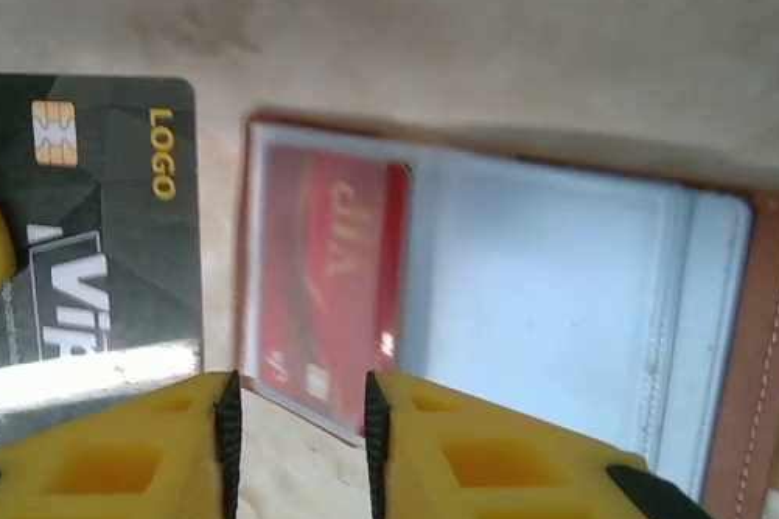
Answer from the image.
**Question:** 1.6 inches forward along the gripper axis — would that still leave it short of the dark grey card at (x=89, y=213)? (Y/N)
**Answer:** N

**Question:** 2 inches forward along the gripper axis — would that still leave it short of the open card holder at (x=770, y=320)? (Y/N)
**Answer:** N

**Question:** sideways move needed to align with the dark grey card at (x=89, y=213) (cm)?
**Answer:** Left by 4 centimeters

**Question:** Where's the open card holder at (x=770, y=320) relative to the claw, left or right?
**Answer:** Right

